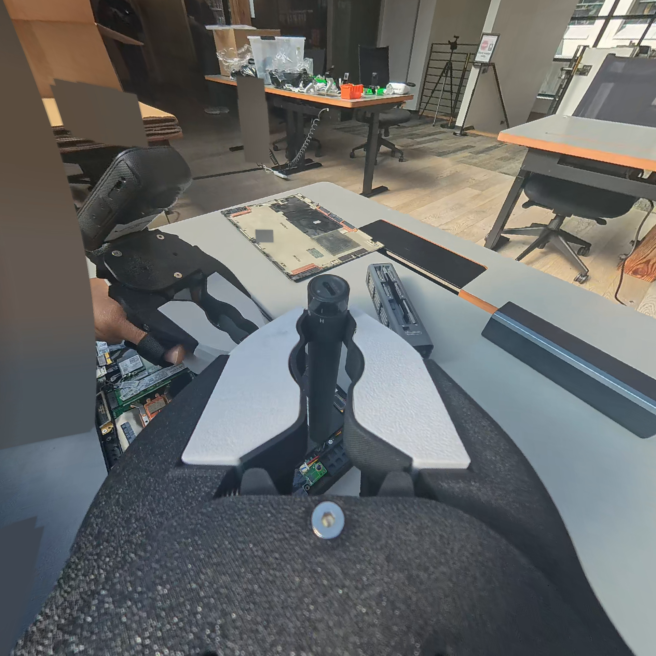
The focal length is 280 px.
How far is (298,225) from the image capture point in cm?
59.4

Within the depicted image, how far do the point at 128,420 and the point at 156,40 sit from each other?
6261 millimetres

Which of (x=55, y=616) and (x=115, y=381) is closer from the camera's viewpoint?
(x=55, y=616)

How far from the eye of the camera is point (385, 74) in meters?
3.257

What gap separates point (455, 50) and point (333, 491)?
23.398 feet

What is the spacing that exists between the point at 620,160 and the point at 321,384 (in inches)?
64.19

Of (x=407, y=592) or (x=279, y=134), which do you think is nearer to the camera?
(x=407, y=592)

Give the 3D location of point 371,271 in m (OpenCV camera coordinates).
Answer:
(0.065, -0.085, 0.412)

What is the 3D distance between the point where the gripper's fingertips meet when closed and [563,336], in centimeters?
32.4

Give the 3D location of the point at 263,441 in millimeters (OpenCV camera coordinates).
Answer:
(-16, 28, 67)

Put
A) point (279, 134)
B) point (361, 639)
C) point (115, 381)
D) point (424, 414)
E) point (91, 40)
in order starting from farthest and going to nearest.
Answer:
point (279, 134)
point (91, 40)
point (115, 381)
point (424, 414)
point (361, 639)

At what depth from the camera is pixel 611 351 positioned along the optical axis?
0.360m

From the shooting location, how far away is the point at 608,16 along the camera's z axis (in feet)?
14.640

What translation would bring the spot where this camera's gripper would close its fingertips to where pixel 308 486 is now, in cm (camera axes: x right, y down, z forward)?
(-1.6, 14.3, 9.0)

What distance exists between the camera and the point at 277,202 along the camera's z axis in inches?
26.71

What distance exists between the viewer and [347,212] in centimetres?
64.5

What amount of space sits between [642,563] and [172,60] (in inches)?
256.53

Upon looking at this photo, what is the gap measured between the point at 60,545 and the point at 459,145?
18.063 feet

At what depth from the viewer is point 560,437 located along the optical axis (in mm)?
278

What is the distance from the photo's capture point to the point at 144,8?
3.875 metres

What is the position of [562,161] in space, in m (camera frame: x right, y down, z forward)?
(1.099, -0.778, 1.288)

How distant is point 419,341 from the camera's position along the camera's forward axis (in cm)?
31.4

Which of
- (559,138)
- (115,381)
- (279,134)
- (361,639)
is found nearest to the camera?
(361,639)

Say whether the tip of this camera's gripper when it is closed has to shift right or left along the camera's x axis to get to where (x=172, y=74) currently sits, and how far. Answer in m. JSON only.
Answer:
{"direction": "left", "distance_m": 2.465}

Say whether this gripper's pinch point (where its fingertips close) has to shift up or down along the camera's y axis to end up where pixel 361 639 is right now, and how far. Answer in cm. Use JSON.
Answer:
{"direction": "down", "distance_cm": 5.1}

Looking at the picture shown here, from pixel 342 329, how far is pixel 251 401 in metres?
0.056
